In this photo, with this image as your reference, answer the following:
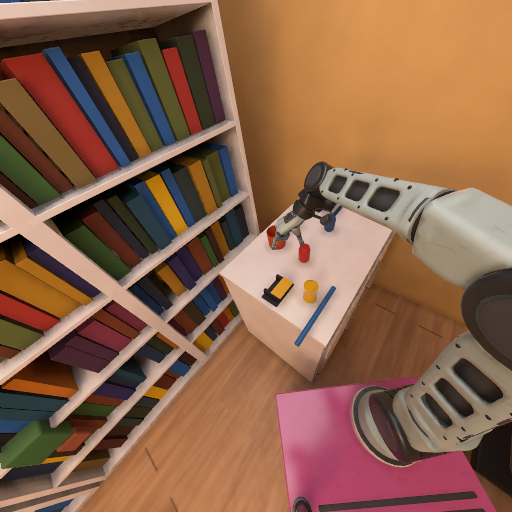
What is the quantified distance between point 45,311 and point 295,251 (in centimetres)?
95.2

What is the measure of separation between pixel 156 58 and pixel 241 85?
2.971 feet

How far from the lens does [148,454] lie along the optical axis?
1.120 metres

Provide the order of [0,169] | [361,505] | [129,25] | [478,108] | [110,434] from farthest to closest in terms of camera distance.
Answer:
[110,434] → [478,108] → [129,25] → [361,505] → [0,169]

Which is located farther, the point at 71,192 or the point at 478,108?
the point at 478,108

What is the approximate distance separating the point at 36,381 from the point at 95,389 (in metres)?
0.202

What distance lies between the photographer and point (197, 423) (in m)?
1.180

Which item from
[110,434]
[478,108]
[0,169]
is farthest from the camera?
[110,434]

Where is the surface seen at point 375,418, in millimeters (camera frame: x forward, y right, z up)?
(501, 310, -421)

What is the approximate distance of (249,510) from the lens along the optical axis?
0.932 meters

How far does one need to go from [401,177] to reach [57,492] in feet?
7.381

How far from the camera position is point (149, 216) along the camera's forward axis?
707 mm

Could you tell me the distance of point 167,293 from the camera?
104.5 cm

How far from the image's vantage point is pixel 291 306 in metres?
0.774

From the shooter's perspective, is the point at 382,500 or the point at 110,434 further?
the point at 110,434

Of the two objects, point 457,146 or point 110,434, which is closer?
point 457,146

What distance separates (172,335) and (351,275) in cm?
92.8

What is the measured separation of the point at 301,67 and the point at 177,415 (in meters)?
2.110

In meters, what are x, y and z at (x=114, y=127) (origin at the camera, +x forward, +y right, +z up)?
(0.550, -0.402, 0.365)

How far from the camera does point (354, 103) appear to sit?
3.083 feet

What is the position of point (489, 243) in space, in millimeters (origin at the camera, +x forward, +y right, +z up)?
(190, 230, 12)

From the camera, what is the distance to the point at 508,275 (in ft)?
0.567

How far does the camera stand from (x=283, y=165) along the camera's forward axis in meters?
1.438
